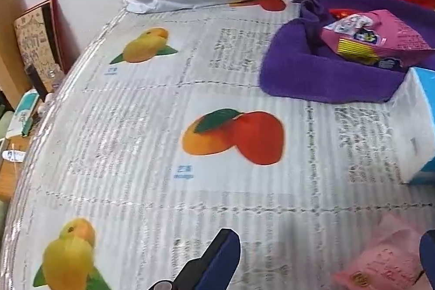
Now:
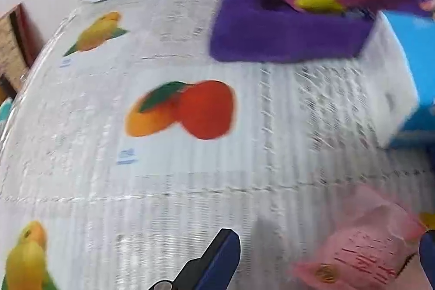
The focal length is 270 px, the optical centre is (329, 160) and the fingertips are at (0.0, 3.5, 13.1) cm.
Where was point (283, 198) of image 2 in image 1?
[325, 219]
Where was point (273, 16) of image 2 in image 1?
[318, 61]
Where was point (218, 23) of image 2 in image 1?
[267, 59]
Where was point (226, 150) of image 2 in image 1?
[277, 176]
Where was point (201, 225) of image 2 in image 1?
[255, 236]
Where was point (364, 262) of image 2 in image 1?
[390, 271]
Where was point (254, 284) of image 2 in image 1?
[298, 287]
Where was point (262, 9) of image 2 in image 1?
[309, 53]
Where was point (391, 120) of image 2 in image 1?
[413, 160]
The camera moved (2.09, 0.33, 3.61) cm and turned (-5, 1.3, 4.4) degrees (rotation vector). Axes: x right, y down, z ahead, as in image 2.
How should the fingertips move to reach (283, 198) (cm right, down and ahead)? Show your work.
Match in image 1: (325, 219)
Lens distortion: small
Corrected for the turn = (325, 219) rotated by (5, -1.3, -4.4) degrees = (323, 195)
Parallax in x = 323 - 283 = 40 px
Pixels from centre = 323 - 329 = -6 px
Depth = (focal length * move right - pixels from centre * move ahead) / parallax = (270 * 2.09 - (-6) * 3.61) / 40 = (564.3 - (-21.66)) / 40 = 585.96 / 40 = 14.6 cm
Right of the camera = (x - centre x) * depth / focal length = (283 - 329) * 14.6 / 270 = -2.5 cm
Down from the camera = (y - centre y) * depth / focal length = (198 - 160) * 14.6 / 270 = 2.1 cm
From the fingertips = (right, down, depth) - fingertips = (-2.5, 2.1, 14.6) - (0.0, 3.5, 13.1) = (-2.5, -1.4, 1.5) cm
Between the fingers? no
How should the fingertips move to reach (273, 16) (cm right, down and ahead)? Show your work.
Match in image 1: (318, 61)
Lens distortion: too large to triangulate
Depth: about 16.9 cm
Right of the camera: about -4.0 cm
Down from the camera: about -10.2 cm
From the fingertips = (right, down, depth) - fingertips = (-4.0, -10.2, 16.9) - (0.0, 3.5, 13.1) = (-4.0, -13.7, 3.8) cm
Between the fingers? no
